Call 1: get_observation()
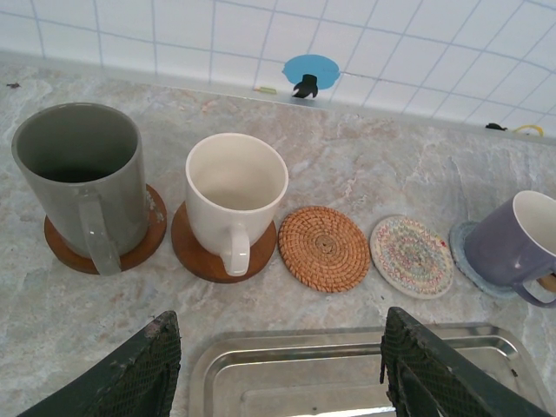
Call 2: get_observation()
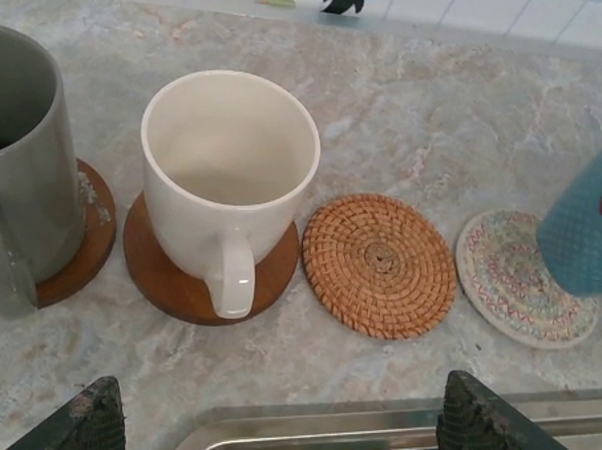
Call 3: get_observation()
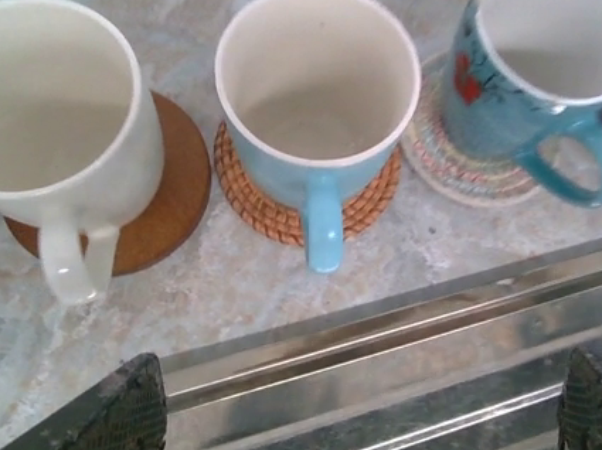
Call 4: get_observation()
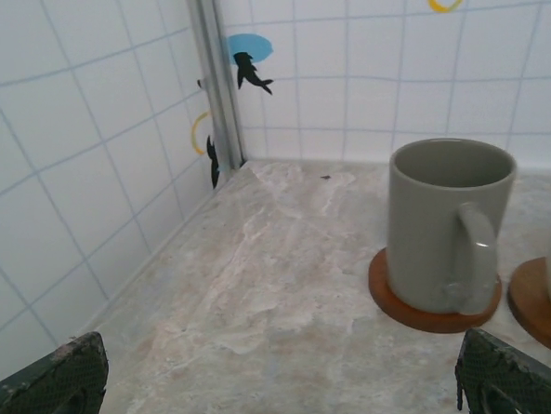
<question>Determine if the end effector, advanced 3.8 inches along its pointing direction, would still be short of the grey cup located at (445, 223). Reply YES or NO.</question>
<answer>YES</answer>
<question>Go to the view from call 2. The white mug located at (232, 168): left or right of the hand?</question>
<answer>left</answer>
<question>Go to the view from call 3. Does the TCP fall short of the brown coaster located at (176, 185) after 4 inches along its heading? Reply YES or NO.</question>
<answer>YES</answer>
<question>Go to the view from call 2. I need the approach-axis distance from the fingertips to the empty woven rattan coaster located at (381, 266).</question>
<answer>The empty woven rattan coaster located at (381, 266): 8.8 inches.</answer>
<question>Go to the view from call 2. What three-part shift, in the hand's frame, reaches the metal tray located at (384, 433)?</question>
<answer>Go 2.3 inches to the right, 6.4 inches down and 5.2 inches forward.</answer>
